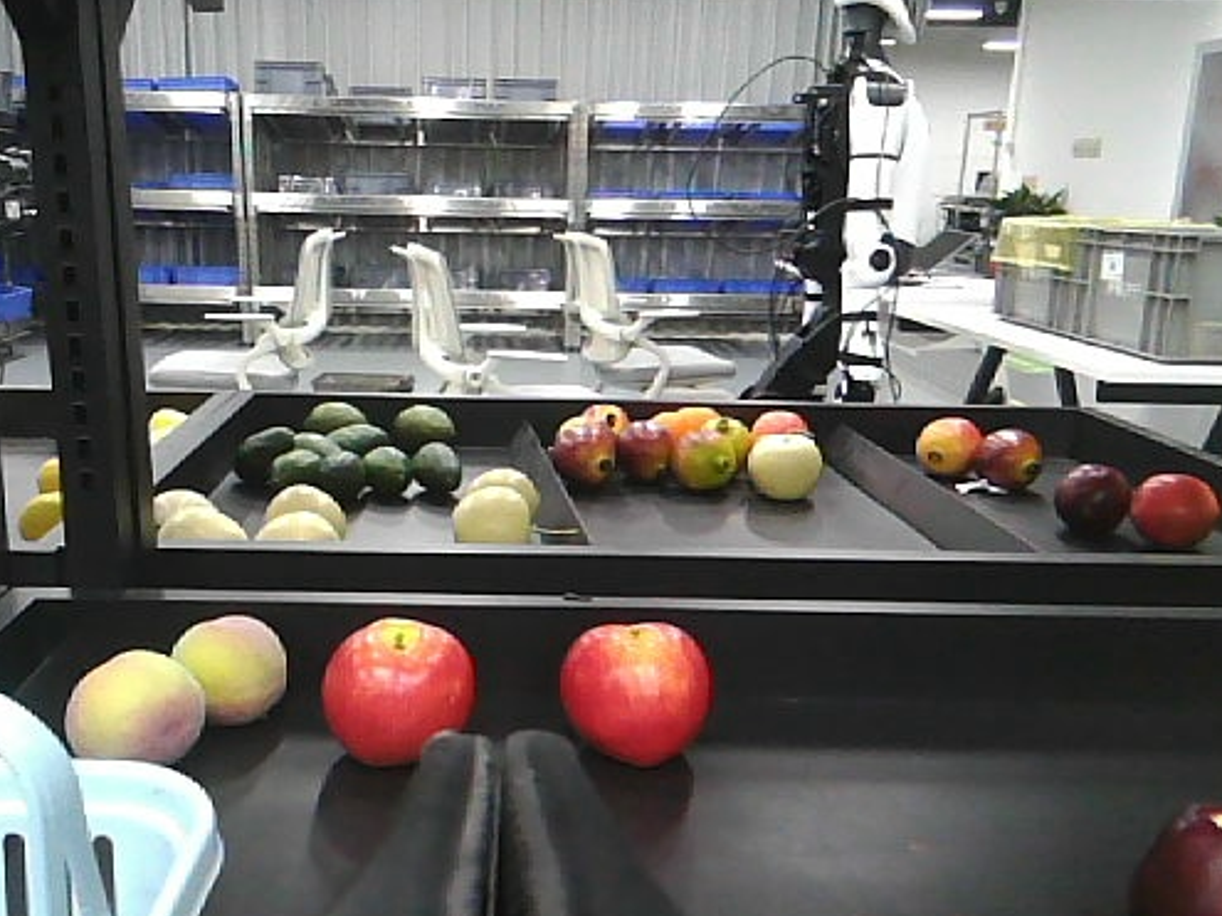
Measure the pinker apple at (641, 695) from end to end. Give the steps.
Physical size: about 9.6 cm
Endpoints: (561, 695), (712, 695)
Size in the image = 712 - 561 = 151 px
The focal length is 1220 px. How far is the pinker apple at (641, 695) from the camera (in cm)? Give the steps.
Distance from the camera = focal length * physical size / size in the image = 1220 * 9.6 / 151 = 77.6 cm
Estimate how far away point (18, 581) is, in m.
0.976
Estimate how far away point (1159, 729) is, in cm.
85.3
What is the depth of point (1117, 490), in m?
1.284
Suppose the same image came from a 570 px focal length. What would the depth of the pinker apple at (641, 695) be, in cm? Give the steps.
Distance from the camera = focal length * physical size / size in the image = 570 * 9.6 / 151 = 36.2 cm
